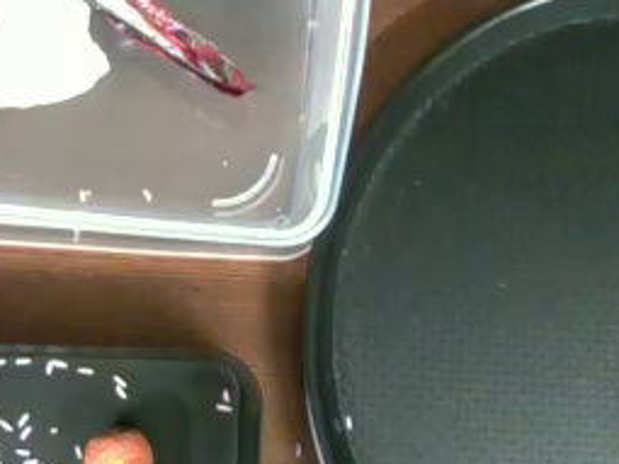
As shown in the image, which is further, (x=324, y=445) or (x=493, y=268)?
(x=493, y=268)

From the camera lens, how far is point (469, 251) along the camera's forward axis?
15.36 inches

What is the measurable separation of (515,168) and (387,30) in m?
0.096

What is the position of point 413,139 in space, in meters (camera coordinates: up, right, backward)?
(0.046, 0.052, -0.392)

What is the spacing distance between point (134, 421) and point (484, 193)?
0.201 meters

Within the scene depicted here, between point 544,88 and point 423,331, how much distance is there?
138 mm

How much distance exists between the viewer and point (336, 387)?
1.242 feet

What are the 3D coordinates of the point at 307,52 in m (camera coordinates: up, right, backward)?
(0.089, -0.001, -0.389)

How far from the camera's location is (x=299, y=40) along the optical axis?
390 mm

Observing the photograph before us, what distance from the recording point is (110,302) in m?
0.376

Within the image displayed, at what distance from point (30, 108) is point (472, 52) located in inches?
8.47

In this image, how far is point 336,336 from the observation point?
381 mm

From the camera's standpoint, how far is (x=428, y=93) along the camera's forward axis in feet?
1.276

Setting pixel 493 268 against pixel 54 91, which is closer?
pixel 54 91

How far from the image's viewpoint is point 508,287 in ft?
1.281

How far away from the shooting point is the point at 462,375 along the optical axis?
38.6 cm

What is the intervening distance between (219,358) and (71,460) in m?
0.081

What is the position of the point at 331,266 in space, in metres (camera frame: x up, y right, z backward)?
(-0.016, 0.011, -0.381)

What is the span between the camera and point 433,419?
383mm

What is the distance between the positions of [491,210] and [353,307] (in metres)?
0.085
